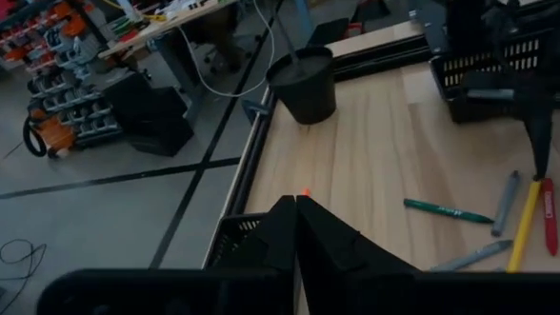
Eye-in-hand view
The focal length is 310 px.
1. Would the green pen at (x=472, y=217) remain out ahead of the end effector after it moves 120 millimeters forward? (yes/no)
yes
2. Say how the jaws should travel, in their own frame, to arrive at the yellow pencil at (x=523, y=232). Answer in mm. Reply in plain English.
The TCP reaches the yellow pencil at (x=523, y=232) after a tool-frame translation of 227 millimeters right, 109 millimeters down and 153 millimeters forward.
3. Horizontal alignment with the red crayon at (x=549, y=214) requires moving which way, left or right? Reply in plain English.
Right, no doubt.
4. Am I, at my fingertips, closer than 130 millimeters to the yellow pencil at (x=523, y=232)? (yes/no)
no
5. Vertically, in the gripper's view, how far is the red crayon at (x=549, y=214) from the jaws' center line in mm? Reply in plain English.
Moving 95 millimeters down aligns it.
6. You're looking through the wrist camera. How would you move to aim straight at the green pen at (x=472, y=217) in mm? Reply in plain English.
Move the gripper 198 millimeters right and 110 millimeters down.
